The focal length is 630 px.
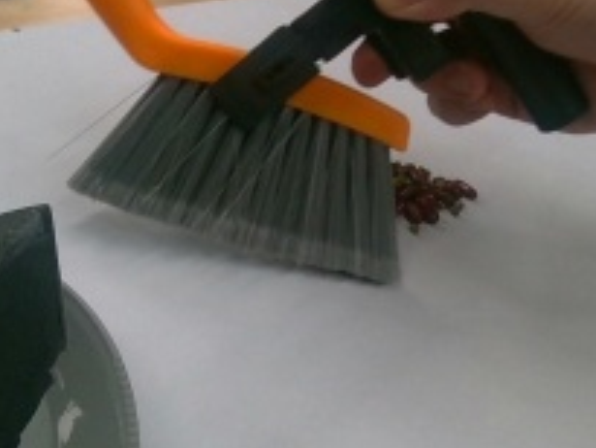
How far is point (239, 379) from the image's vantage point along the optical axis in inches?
8.78

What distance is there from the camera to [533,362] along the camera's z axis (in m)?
0.261

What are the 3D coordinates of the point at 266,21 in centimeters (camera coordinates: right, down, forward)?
(-2.7, -17.4, 54.2)

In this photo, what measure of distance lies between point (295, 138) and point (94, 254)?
0.312 feet

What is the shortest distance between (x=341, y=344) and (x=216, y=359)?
0.050 meters

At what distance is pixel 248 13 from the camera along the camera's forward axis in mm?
552

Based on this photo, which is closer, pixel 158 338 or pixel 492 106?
pixel 158 338

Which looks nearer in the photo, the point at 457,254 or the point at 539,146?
the point at 457,254

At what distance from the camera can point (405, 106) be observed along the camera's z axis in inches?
18.00

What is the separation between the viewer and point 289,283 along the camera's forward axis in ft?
0.888

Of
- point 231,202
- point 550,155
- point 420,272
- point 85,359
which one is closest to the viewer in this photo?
point 85,359

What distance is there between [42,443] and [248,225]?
4.40 inches

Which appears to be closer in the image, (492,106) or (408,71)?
(408,71)

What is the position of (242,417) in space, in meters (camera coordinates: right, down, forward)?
(-0.018, 0.064, 0.210)

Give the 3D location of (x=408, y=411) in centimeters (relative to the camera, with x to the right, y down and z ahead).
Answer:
(4.0, 6.7, 22.7)

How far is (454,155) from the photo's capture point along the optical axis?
40.3 centimetres

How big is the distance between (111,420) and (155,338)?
6.2 cm

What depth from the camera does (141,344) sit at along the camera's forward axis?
0.226 metres

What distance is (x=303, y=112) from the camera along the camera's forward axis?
10.09 inches

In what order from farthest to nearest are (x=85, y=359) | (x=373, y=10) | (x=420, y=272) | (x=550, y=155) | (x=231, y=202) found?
(x=550, y=155)
(x=420, y=272)
(x=231, y=202)
(x=373, y=10)
(x=85, y=359)

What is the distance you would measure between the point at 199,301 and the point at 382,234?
0.082 meters

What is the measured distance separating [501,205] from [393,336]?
0.144 metres

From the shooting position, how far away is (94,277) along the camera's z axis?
0.815 feet
